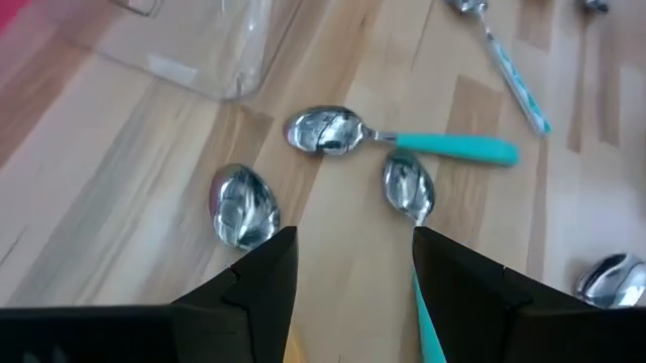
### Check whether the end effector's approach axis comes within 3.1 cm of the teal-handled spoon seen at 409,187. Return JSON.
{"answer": false}

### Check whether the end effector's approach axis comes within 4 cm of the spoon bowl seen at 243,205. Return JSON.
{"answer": false}

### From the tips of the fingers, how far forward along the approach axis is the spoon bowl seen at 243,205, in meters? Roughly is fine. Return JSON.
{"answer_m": 0.10}

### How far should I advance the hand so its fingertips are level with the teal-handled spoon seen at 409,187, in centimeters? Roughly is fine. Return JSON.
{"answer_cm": 13}

